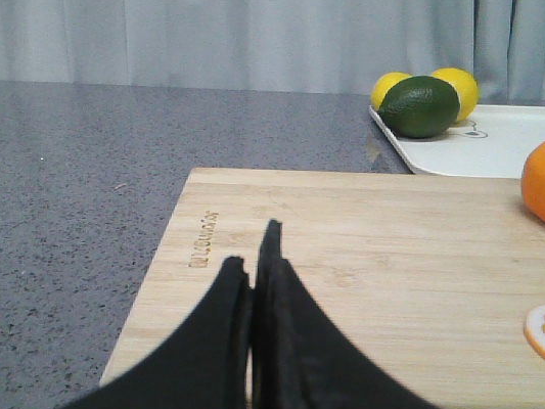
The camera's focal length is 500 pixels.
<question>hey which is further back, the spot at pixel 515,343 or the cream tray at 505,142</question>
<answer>cream tray at 505,142</answer>
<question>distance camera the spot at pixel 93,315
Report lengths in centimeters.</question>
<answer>25.5</answer>
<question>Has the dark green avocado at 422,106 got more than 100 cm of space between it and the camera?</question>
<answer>No</answer>
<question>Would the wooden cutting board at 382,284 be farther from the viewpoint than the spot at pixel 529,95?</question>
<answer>No</answer>
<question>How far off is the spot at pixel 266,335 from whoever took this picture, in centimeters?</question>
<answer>10.1</answer>
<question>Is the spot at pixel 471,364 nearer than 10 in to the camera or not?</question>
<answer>Yes</answer>
